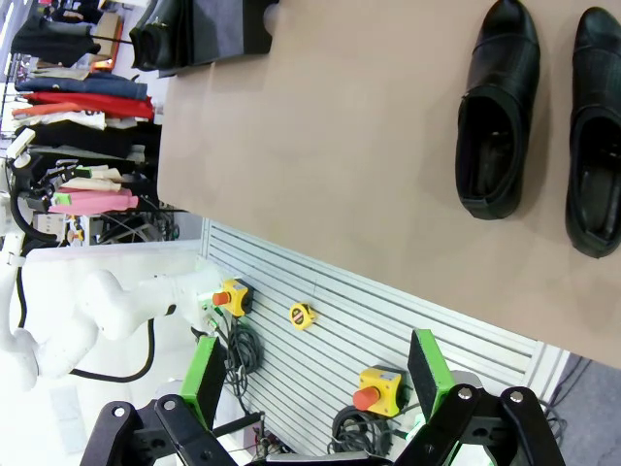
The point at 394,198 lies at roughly 47.8 centimeters from the camera.
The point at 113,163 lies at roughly 166.7 centimeters from the camera.
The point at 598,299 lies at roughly 29.4 centimeters from the camera.
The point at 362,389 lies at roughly 60.0 centimeters from the camera.
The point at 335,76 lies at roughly 53.3 centimeters from the camera.
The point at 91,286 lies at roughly 79.7 centimeters from the camera.
